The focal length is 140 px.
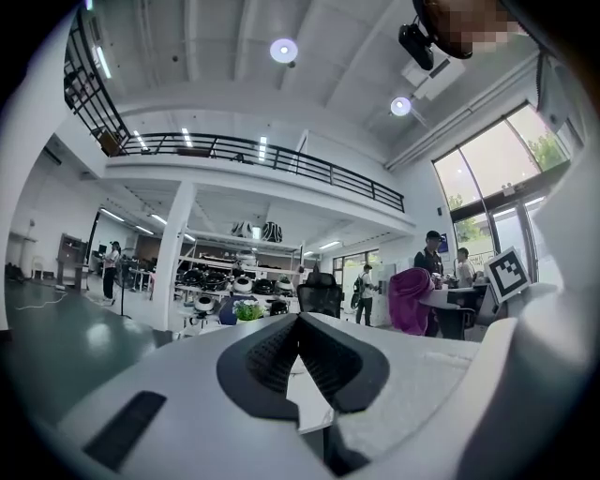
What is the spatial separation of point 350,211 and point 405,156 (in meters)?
3.185

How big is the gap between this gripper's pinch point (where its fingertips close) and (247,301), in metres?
0.684

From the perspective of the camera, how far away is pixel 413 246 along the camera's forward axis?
3.212 meters

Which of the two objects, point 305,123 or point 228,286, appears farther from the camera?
point 305,123

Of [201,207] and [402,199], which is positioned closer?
[201,207]

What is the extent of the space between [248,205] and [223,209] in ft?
2.703

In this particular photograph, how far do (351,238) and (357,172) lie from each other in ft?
7.243

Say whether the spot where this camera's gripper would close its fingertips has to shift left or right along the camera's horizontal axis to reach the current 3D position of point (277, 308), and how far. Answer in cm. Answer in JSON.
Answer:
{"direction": "left", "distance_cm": 33.6}

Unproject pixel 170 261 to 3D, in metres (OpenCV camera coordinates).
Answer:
(-1.808, 0.278, 1.601)

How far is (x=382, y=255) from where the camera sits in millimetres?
4161

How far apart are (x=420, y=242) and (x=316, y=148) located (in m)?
3.659

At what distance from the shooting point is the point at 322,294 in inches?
57.96

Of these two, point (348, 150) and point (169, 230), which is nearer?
point (169, 230)

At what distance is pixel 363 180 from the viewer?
3332 mm

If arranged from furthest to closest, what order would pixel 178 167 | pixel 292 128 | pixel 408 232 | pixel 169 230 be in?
pixel 292 128
pixel 408 232
pixel 178 167
pixel 169 230

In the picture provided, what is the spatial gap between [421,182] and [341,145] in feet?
8.454

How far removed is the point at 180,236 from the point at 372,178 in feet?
15.230

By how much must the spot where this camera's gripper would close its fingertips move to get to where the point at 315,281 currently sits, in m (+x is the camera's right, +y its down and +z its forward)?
(0.184, 0.390, 1.411)

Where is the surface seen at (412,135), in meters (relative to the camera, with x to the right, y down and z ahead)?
(3.743, -3.492, 3.253)

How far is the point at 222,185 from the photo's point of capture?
2050mm

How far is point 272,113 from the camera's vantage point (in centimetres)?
300.8

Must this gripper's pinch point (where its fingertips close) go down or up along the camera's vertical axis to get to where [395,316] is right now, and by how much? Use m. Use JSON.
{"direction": "down", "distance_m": 0.089}

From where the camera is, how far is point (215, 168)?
1.986 meters

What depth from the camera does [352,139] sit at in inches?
141.48

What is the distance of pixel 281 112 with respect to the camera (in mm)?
3090

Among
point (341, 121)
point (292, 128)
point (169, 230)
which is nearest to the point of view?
point (169, 230)

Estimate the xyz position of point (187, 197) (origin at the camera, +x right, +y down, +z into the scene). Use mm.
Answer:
(-1736, -700, 1863)
